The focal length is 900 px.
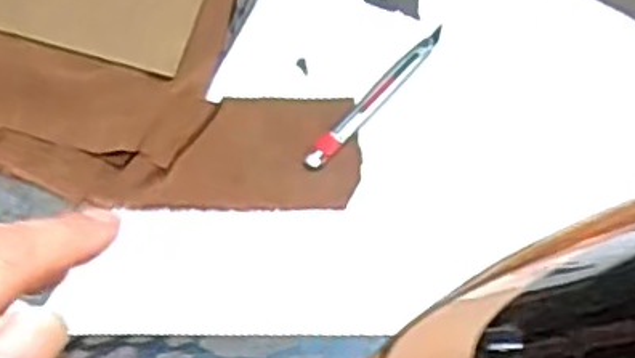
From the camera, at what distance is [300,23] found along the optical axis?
0.73 m

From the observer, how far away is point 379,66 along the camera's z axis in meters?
0.72

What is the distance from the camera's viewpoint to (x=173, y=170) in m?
0.68

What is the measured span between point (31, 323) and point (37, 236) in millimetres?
26

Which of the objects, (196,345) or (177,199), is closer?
(196,345)

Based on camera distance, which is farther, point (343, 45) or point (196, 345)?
point (343, 45)

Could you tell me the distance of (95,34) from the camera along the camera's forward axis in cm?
68.4

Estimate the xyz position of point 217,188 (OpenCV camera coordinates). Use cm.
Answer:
(-7.6, 0.7, 68.9)

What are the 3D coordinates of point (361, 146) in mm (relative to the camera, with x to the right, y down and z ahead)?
(34, -25, 695)

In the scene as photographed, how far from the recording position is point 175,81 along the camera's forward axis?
0.68 metres

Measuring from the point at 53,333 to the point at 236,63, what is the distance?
0.53m

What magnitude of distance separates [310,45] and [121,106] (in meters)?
0.16

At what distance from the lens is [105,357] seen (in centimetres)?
20.6

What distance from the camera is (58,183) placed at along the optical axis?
674 mm

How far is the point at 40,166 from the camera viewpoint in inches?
26.61

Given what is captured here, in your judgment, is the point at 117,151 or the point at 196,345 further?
the point at 117,151

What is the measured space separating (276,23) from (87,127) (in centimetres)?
17.1

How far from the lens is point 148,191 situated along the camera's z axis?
0.68 meters

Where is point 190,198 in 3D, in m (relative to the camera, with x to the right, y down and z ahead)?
(-0.096, 0.015, 0.686)

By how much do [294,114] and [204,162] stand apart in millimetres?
78

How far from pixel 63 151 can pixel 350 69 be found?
0.23 metres
